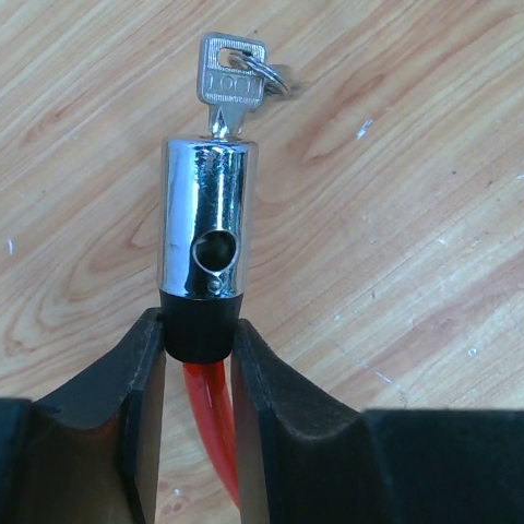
### How long does the cylinder measure from end to end?
around 0.060 metres

### How far apart, point to point, are the cylinder located at (x=209, y=166) and the key located at (x=230, y=87)?
around 0.020 metres

### Is the cylinder more than 0.05 metres wide, edge to edge? True or false?
false

### Checking: how far is the cylinder from my camera right now?
around 0.118 metres

